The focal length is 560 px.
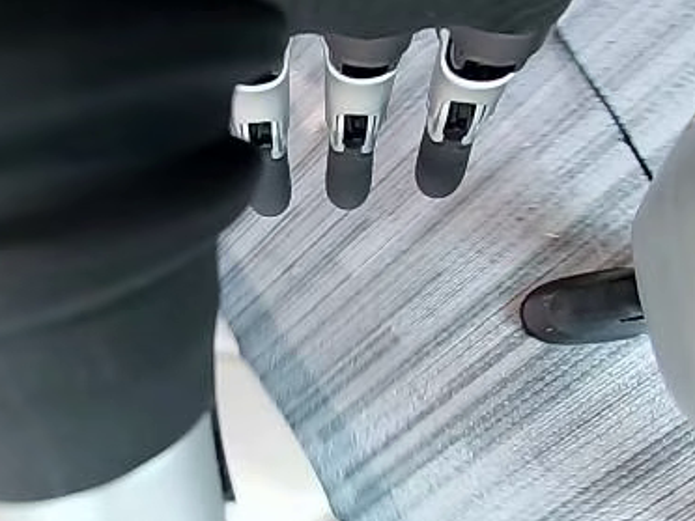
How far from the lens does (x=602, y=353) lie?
547 mm

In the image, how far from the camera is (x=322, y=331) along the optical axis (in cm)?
63.9

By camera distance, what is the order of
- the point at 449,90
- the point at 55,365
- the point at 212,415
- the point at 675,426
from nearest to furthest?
the point at 55,365, the point at 212,415, the point at 449,90, the point at 675,426

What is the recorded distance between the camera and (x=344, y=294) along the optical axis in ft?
2.071

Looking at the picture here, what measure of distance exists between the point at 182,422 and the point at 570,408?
1.820ft

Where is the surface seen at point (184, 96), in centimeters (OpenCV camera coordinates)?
(-1.6, -1.6, 5.2)

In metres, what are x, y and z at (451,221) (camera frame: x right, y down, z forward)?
(0.107, -0.041, 0.594)

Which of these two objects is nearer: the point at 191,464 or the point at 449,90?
the point at 191,464

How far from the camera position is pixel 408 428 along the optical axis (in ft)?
1.990

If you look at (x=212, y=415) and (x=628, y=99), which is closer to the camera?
(x=212, y=415)

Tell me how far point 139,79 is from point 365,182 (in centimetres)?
14.7

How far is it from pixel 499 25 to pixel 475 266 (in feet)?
1.664

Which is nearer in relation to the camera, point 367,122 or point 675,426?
point 367,122

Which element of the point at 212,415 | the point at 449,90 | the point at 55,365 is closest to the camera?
the point at 55,365

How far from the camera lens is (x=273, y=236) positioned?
666 millimetres

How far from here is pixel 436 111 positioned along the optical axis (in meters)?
0.153

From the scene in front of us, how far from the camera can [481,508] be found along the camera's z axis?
1.924 ft

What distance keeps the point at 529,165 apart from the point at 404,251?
0.151 m

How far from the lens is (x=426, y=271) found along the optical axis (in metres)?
0.601

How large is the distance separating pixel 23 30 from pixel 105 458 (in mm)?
43

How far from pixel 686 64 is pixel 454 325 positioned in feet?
1.038

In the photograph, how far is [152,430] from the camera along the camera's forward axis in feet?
0.203

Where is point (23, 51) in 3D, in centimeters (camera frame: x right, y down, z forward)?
(-2.5, -1.6, 4.1)
